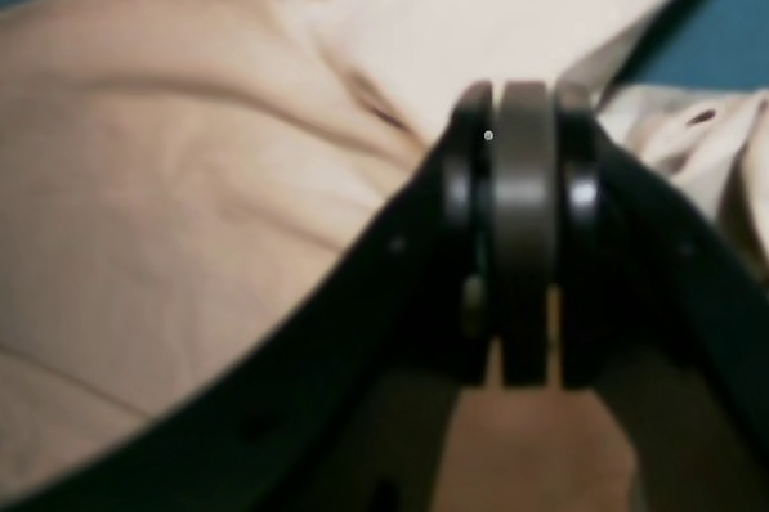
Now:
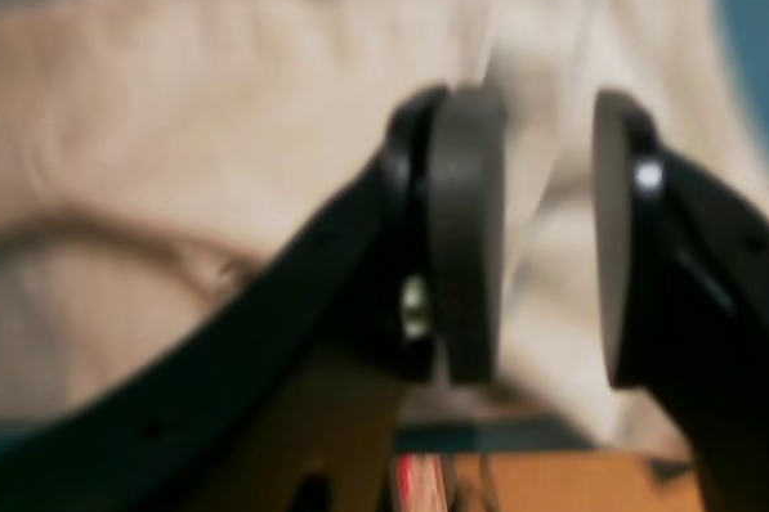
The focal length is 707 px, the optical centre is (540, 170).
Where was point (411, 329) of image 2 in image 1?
on the gripper
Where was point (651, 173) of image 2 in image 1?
on the gripper
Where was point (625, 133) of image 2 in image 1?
on the gripper
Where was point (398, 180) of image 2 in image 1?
on the gripper
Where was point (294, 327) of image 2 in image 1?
on the gripper
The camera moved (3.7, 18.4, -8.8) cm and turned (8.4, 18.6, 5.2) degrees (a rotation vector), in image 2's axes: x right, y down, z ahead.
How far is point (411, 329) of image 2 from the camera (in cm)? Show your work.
Match in image 1: it moves with the camera, so can't triangulate
Depth by eye ≈ 9.5 cm
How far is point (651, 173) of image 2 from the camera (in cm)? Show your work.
Match in image 1: it moves with the camera, so can't triangulate
Depth by eye ≈ 9.0 cm
